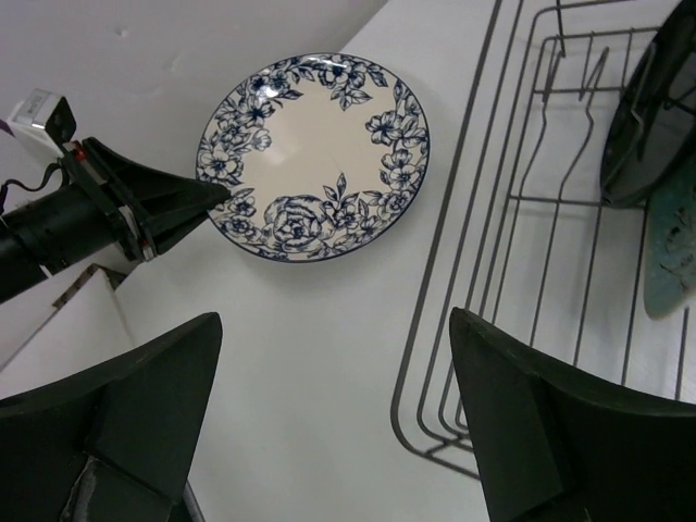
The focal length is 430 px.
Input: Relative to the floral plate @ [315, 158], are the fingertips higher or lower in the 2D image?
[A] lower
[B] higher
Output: [A]
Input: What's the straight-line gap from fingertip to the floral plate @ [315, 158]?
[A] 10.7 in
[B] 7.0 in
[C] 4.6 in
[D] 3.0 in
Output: [A]
